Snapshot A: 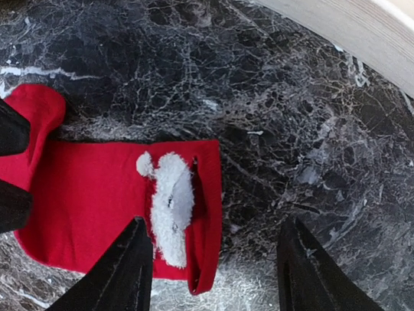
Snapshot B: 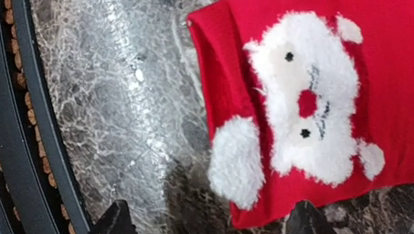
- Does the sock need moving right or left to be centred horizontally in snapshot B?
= left
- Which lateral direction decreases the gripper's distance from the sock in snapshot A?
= left
